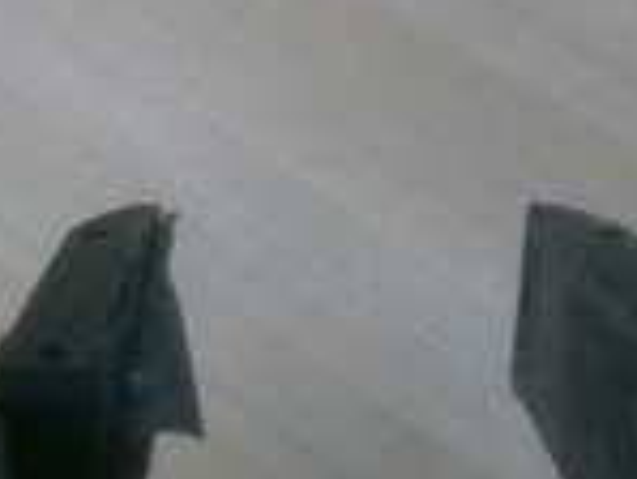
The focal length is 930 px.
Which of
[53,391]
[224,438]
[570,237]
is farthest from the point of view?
[224,438]

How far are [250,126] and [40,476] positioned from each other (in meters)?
0.108

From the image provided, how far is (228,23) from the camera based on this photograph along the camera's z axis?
0.581ft

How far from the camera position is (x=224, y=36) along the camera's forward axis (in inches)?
6.94

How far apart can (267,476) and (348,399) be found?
1.8 cm

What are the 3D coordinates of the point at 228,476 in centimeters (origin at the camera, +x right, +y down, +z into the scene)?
(-1.5, 3.9, 15.2)

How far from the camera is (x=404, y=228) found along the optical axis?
0.542ft

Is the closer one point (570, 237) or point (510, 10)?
point (570, 237)

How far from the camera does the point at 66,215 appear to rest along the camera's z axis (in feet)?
0.541

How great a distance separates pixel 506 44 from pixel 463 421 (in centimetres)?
7.1

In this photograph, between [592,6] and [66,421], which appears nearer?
[66,421]

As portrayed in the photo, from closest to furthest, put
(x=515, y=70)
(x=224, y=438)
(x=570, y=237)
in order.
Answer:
(x=570, y=237)
(x=224, y=438)
(x=515, y=70)

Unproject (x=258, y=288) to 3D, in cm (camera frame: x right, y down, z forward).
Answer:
(-1.1, 0.8, 16.1)

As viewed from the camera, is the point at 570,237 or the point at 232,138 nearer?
the point at 570,237

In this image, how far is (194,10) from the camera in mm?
178

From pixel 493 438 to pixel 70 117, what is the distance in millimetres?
94

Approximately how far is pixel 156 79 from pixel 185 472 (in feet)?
0.237

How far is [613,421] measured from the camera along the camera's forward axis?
81mm

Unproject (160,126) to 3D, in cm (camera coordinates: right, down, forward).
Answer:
(-3.0, -2.1, 17.0)

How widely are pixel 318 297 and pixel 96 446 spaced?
0.093 m

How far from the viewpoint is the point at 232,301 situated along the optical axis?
0.527 ft

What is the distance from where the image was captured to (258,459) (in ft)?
0.501

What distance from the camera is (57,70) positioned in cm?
17.4
